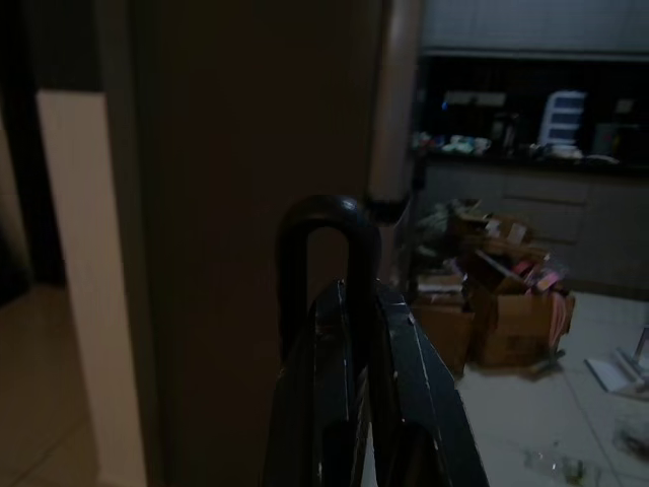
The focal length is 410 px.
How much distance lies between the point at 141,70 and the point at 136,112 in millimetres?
76

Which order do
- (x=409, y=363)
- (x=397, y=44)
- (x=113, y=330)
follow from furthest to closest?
(x=113, y=330)
(x=397, y=44)
(x=409, y=363)

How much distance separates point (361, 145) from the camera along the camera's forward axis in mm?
704

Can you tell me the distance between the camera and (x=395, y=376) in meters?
0.071

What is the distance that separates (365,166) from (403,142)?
0.074 metres

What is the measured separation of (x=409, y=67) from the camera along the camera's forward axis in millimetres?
655

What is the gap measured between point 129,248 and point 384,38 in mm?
611

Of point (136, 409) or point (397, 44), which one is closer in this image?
point (397, 44)

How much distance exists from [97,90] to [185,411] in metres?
0.712

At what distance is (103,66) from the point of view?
696mm

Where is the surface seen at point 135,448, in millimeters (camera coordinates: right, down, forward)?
(-445, 477, 951)

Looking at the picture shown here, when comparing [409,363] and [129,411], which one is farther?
[129,411]

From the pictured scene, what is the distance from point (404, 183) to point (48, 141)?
648 millimetres

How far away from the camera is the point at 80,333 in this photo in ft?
2.898

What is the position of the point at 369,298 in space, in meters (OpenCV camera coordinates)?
(0.009, 0.012, 0.089)

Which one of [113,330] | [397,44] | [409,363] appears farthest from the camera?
[113,330]

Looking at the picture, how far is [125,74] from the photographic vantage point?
2.445ft

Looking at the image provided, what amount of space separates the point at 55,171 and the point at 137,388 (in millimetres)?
476

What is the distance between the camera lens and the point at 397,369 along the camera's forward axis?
7.2 cm

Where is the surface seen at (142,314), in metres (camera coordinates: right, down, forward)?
(-0.396, 0.153, 0.879)

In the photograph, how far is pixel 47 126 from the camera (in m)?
0.744

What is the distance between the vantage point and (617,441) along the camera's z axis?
1.383m
